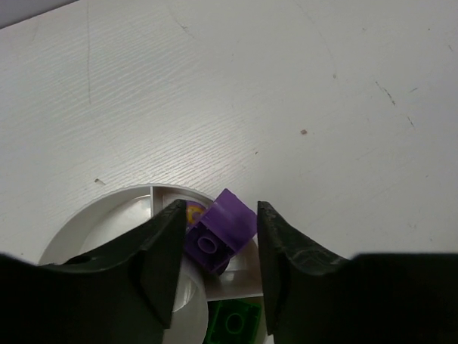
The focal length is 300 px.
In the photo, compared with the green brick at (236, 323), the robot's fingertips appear higher.
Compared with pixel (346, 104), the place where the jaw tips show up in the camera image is lower.
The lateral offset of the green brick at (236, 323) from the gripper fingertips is 0.3 inches right.
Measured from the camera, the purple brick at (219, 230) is 6.9 inches away.
